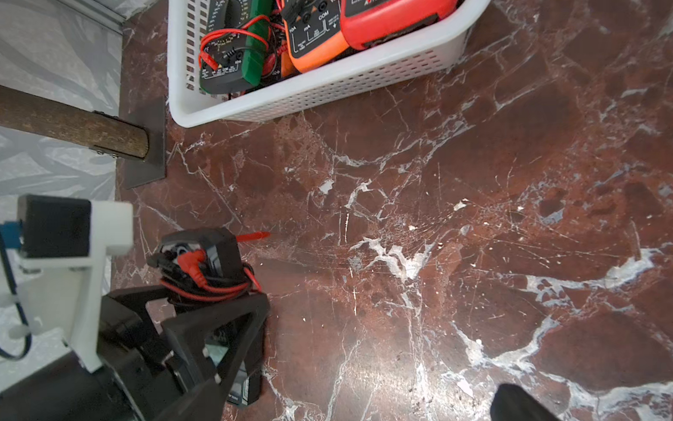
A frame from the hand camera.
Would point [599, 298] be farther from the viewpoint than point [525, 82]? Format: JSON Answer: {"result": false}
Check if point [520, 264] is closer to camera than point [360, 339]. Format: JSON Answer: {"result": true}
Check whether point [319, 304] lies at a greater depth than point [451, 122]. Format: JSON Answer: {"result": true}
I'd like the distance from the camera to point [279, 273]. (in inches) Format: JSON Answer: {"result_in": 15.3}
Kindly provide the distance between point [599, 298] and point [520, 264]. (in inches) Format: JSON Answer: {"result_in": 2.3}
